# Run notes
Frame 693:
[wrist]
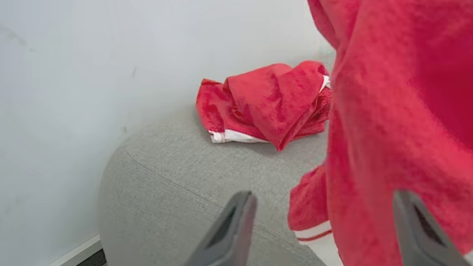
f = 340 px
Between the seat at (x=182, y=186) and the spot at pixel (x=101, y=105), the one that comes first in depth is the seat at (x=182, y=186).
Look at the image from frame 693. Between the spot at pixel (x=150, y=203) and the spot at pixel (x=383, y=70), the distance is 36.9 centimetres.
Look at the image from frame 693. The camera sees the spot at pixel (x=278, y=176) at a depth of 40.3 centimetres.
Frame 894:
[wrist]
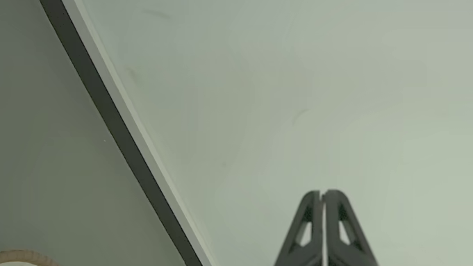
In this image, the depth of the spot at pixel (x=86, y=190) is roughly 65.3 centimetres.
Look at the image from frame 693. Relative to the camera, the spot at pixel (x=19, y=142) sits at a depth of 52.1 centimetres.
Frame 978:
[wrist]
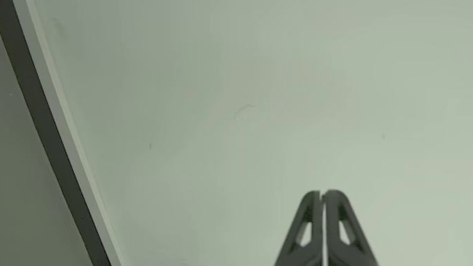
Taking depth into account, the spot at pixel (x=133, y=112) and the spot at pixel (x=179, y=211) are 21.2 centimetres apart.
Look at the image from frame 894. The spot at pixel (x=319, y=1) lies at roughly 52.0 centimetres from the camera.
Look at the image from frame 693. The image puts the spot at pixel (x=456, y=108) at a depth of 10.9 centimetres.
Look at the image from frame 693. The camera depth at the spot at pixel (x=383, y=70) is 11.5 centimetres.
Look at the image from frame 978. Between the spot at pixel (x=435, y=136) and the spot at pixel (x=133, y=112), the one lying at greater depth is the spot at pixel (x=133, y=112).
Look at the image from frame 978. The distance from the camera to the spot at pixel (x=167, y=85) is 61.4 centimetres.
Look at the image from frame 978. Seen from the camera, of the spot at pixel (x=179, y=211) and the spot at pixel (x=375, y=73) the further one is the spot at pixel (x=179, y=211).
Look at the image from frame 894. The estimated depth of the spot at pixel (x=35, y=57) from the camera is 63.1 centimetres.
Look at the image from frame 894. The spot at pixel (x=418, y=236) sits 62.2 centimetres from the camera.
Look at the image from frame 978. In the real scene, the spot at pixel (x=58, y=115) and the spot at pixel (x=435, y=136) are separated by 65.9 centimetres, point to point.
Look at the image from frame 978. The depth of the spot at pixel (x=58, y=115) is 66.9 centimetres.
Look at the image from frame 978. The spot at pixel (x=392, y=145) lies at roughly 56.1 centimetres from the camera.
